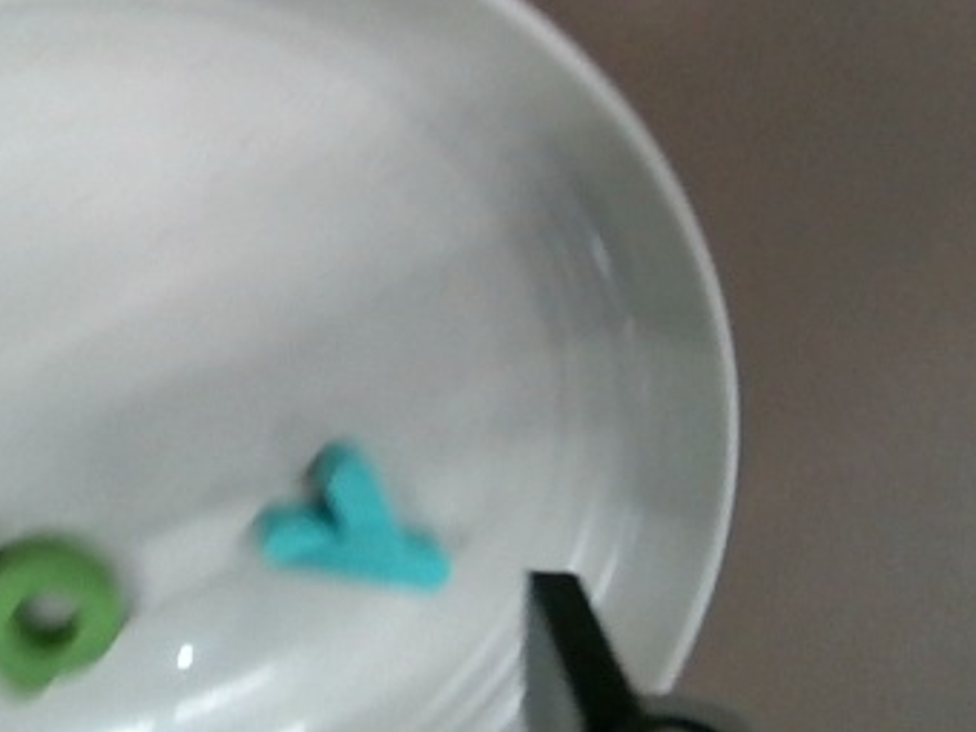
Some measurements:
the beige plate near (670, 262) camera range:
16.9 centimetres
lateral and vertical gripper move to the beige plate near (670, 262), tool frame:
6.2 centimetres to the right / 5.1 centimetres up
